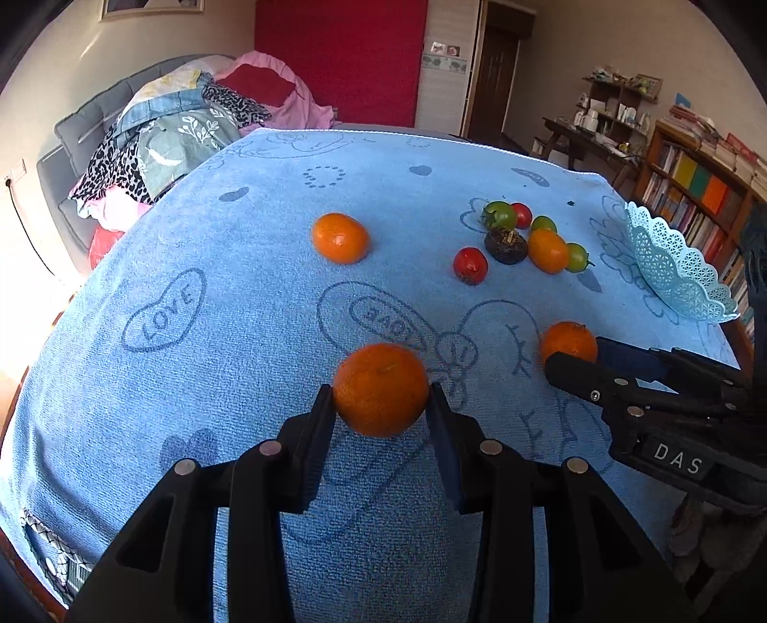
Q1. For my lab report, what is the width of the red tomato at 470,265?
A1. 0.027 m

Q2. Estimate how far the dark brown fruit at 506,246 lies from the red tomato at 470,265 in the physical scene.
A2. 0.051 m

Q3. How far off is the lone mandarin at 341,238 from the blue towel at 202,384?
A3. 0.126 m

Q4. which is deeper the dark brown fruit at 506,246 or the lone mandarin at 341,238
A4. the dark brown fruit

